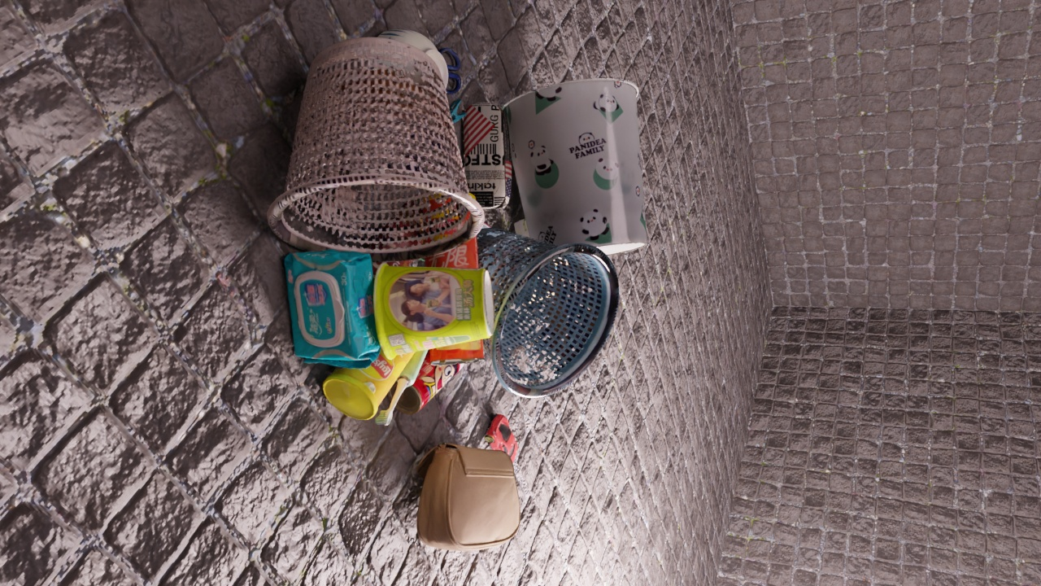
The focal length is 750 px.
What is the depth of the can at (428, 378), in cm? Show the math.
Edges: (438, 351), (399, 412)
Physical size across the line of sight ≈ 10.1 cm
Apparent size = √((438 - 399)² + (412 - 351)²) = 72 px
Depth = focal length × physical size / apparent size = 750 × 10.1 / 72 = 105.2 cm
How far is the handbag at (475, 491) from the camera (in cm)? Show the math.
Edges: (461, 445), (461, 550)
Physical size across the line of sight ≈ 15.4 cm
Apparent size = 550 - 445 = 105 px
Depth = focal length × physical size / apparent size = 750 × 15.4 / 105 = 110.0 cm
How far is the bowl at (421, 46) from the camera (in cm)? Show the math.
Edges: (377, 35), (445, 98)
Physical size across the line of sight ≈ 12.0 cm
Apparent size = √((445 - 377)² + (98 - 35)²) = 93 px
Depth = focal length × physical size / apparent size = 750 × 12.0 / 93 = 96.8 cm
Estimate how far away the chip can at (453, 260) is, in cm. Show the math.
Edges: (451, 249), (458, 362)
Physical size across the line of sight ≈ 14.4 cm
Apparent size = √((458 - 451)² + (362 - 249)²) = 113 px
Depth = focal length × physical size / apparent size = 750 × 14.4 / 113 = 95.6 cm
